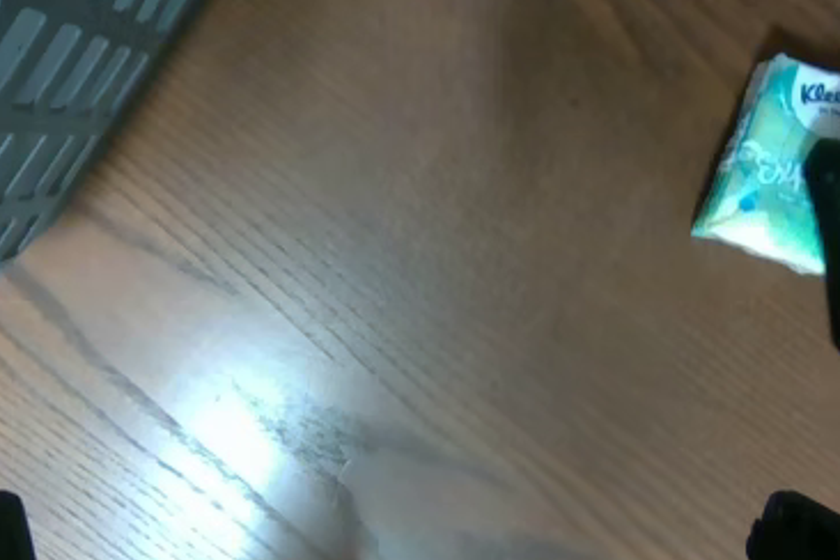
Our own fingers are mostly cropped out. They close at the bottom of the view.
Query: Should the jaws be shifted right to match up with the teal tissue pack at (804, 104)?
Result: yes
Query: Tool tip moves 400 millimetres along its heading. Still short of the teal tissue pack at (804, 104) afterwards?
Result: no
